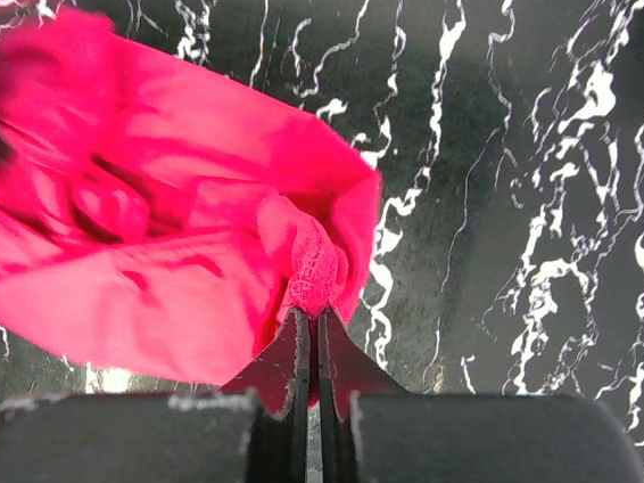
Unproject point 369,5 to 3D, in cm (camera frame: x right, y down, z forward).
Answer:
(3.5, -17.3, 33.2)

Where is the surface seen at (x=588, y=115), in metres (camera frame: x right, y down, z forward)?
(0.208, -0.098, 0.349)

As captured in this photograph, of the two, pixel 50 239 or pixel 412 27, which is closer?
pixel 50 239

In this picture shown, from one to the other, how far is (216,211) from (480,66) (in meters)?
0.225

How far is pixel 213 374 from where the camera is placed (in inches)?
11.84

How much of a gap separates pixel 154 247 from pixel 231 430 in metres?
0.280

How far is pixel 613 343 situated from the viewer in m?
0.367

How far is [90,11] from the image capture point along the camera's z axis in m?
0.320

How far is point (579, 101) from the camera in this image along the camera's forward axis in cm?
34.7

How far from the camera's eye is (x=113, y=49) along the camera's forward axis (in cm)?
29.9

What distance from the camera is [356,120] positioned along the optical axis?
1.109ft

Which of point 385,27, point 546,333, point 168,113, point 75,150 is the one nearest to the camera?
point 75,150

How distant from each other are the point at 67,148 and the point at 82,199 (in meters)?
0.033

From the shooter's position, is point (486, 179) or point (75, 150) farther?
point (486, 179)

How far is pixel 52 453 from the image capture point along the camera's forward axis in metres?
0.031

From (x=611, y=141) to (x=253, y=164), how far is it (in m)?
0.280

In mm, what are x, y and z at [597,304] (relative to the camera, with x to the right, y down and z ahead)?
(227, 52, 363)

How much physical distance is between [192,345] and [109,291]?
6.5 cm

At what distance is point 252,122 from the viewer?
1.002ft

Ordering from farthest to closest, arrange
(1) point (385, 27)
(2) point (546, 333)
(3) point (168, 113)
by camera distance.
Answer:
(2) point (546, 333), (1) point (385, 27), (3) point (168, 113)

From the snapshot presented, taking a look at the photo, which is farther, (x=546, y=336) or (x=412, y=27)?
(x=546, y=336)

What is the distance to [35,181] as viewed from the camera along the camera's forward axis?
0.274 metres

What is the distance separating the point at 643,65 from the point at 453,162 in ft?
0.545
